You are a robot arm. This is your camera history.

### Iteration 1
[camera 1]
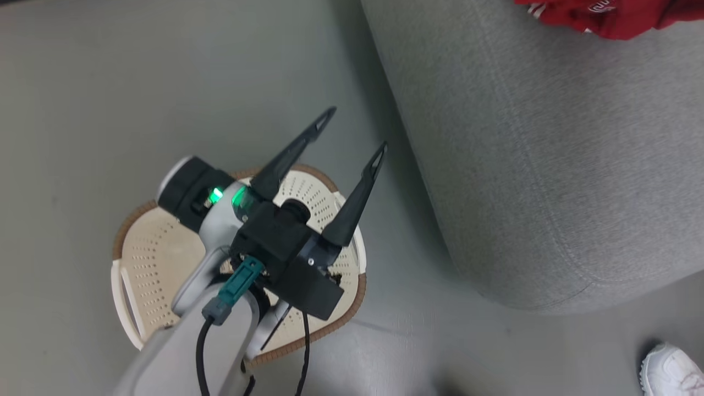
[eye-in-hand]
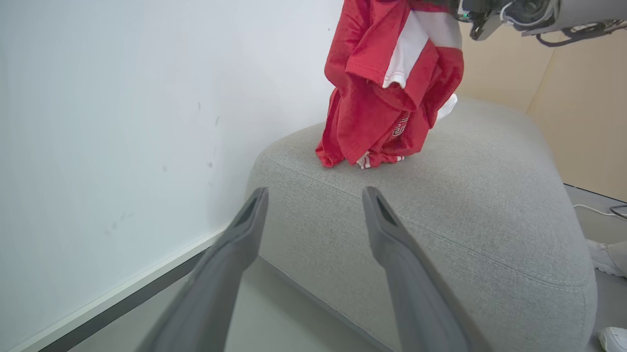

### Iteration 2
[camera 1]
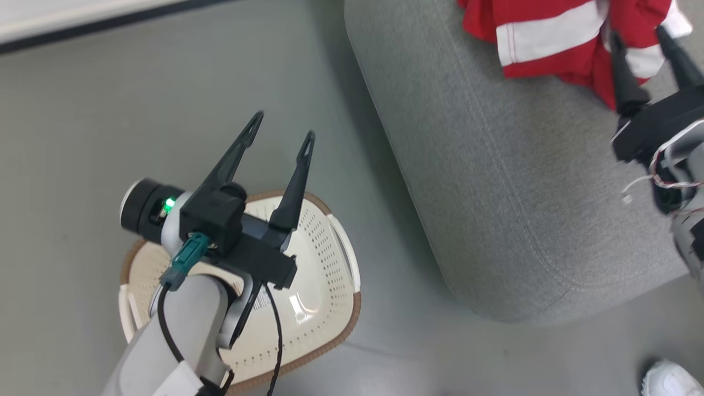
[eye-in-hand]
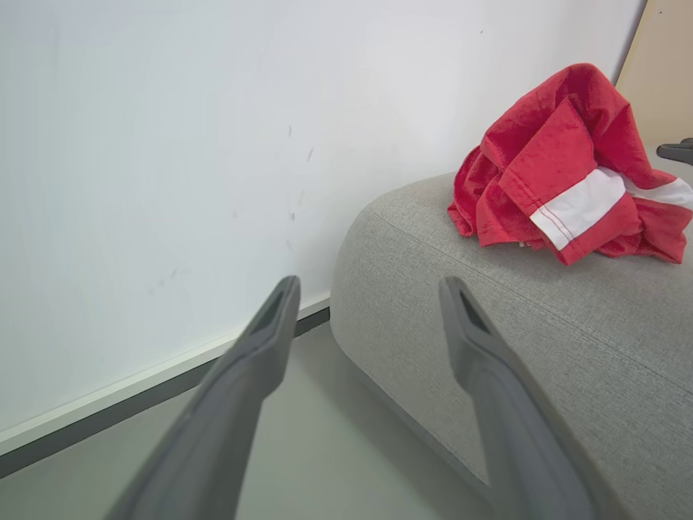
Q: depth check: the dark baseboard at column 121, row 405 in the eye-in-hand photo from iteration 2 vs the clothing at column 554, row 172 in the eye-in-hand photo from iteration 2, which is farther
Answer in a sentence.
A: Checking the dark baseboard at column 121, row 405 in the eye-in-hand photo from iteration 2 against the clothing at column 554, row 172 in the eye-in-hand photo from iteration 2, the farther from the camera turns out to be the dark baseboard.
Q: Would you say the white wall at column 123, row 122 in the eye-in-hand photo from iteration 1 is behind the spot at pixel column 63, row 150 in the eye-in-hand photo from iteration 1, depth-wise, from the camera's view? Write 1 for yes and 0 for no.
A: 1
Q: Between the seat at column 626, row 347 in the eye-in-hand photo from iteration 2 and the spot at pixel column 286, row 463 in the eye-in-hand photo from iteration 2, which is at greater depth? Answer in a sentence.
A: Of the seat at column 626, row 347 in the eye-in-hand photo from iteration 2 and the spot at pixel column 286, row 463 in the eye-in-hand photo from iteration 2, the more distant from the viewpoint is the spot at pixel column 286, row 463 in the eye-in-hand photo from iteration 2.
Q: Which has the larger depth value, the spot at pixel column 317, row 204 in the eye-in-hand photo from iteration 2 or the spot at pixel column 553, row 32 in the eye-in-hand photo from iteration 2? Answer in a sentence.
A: Between the spot at pixel column 317, row 204 in the eye-in-hand photo from iteration 2 and the spot at pixel column 553, row 32 in the eye-in-hand photo from iteration 2, the object deeper in the scene is the spot at pixel column 553, row 32 in the eye-in-hand photo from iteration 2.
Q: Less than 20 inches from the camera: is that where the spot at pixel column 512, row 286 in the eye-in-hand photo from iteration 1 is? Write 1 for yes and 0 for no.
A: 1
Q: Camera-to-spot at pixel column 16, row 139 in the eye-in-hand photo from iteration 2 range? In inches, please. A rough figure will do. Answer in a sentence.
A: In camera coordinates, the spot at pixel column 16, row 139 in the eye-in-hand photo from iteration 2 has a depth of 13 inches.
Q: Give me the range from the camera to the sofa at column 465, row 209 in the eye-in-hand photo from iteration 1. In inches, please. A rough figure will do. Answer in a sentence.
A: The distance between the lens and the sofa at column 465, row 209 in the eye-in-hand photo from iteration 1 is 13 inches.
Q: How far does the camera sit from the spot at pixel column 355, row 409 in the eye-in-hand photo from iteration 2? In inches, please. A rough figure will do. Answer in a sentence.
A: The z-distance from the camera to the spot at pixel column 355, row 409 in the eye-in-hand photo from iteration 2 is 22 inches.
